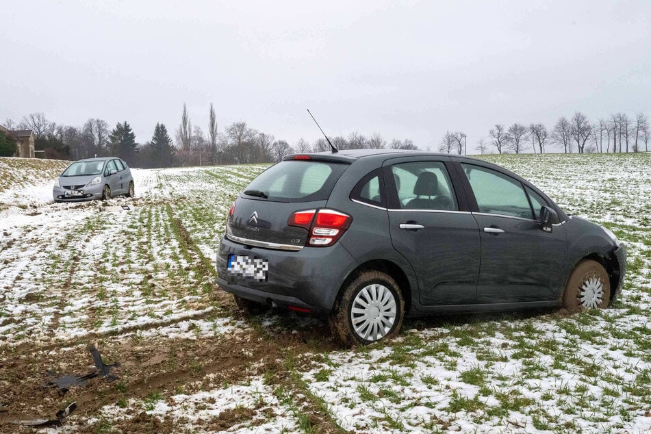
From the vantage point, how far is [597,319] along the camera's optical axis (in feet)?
18.7

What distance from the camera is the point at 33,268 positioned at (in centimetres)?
845

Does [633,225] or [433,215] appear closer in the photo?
[433,215]

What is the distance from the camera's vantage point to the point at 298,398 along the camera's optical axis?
12.5 ft

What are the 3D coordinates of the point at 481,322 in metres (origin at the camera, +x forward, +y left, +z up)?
(5.72, -1.55, -1.04)

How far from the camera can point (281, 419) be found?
351cm

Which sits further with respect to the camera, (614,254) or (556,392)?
(614,254)

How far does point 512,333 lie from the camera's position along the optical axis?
17.2ft

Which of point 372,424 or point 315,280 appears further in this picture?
point 315,280

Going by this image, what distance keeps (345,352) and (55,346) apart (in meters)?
2.55

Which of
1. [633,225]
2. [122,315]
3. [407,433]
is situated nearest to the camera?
[407,433]

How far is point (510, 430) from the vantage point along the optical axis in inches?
129

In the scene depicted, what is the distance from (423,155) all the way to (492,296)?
150 centimetres

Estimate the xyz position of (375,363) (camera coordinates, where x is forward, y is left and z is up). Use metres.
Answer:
(4.45, -0.39, -1.13)

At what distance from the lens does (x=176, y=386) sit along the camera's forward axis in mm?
4121

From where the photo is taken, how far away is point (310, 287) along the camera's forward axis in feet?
15.1

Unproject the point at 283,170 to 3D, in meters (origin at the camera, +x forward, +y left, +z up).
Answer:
(5.40, 0.39, 0.44)

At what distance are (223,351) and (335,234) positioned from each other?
138 cm

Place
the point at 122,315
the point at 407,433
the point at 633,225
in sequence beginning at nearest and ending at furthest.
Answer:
1. the point at 407,433
2. the point at 122,315
3. the point at 633,225

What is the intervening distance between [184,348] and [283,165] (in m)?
1.90

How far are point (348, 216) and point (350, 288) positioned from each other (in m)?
0.59

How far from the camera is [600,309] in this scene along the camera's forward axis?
6086mm

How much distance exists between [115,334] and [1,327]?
3.90 feet
